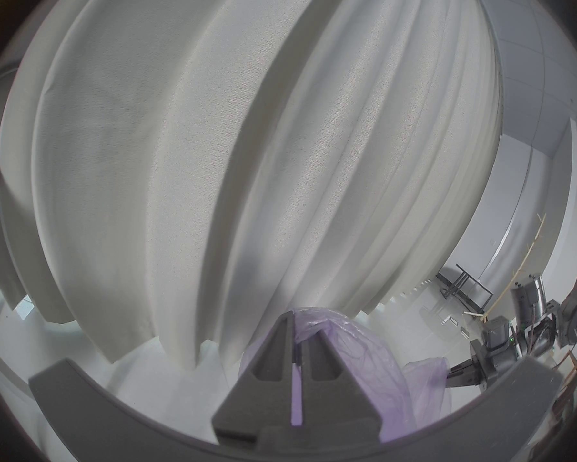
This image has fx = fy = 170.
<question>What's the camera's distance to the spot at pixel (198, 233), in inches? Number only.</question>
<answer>6.7</answer>
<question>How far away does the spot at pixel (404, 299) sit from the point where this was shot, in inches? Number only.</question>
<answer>41.0</answer>
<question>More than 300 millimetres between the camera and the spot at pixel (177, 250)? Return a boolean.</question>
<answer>False</answer>
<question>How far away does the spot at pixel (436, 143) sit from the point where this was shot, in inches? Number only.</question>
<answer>13.9</answer>
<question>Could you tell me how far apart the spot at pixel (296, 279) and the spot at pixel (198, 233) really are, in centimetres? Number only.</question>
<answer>15.5</answer>
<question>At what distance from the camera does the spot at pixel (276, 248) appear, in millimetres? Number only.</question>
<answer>236</answer>
